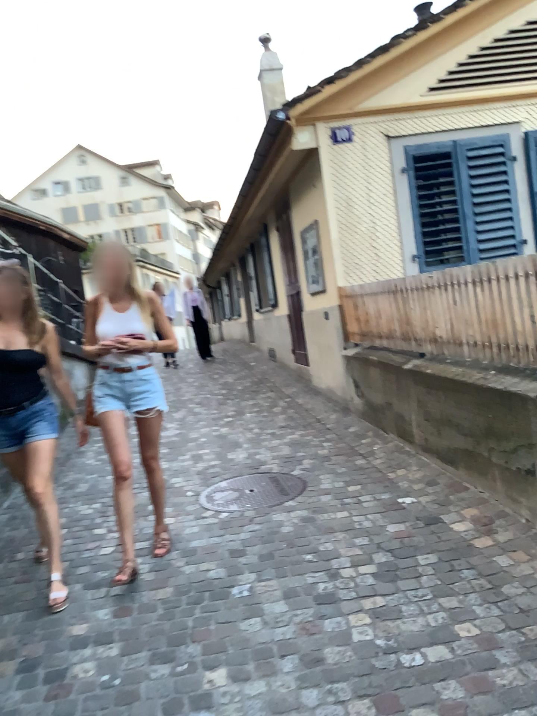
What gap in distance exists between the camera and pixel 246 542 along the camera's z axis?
3189mm

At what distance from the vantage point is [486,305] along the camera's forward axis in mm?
3301

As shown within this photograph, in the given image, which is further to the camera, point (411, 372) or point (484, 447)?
point (411, 372)

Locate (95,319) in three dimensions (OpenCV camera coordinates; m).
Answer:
(-0.92, -0.17, 3.19)

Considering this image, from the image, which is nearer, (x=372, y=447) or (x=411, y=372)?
(x=411, y=372)

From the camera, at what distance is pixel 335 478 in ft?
13.4

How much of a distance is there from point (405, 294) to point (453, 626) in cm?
248

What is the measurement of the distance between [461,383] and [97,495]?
260cm

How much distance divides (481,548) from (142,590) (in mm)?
1611

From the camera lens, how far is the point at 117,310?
10.3ft

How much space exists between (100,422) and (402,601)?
1.71 metres

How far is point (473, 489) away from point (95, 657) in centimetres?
226

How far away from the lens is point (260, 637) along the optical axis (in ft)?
7.62

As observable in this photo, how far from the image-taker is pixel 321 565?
9.34 ft

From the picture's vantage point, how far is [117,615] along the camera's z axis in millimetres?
2594

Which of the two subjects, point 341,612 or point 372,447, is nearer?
point 341,612

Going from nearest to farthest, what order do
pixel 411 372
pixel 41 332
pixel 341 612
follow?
pixel 341 612 → pixel 41 332 → pixel 411 372

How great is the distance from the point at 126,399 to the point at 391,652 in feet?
5.73

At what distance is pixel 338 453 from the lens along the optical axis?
4.68 meters

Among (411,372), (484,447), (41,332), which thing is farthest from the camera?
(411,372)

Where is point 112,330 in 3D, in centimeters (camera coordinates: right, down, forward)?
(-81, -11, 312)

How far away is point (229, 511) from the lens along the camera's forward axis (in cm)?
368

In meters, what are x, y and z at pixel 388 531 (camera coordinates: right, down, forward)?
(0.64, 0.95, 3.13)
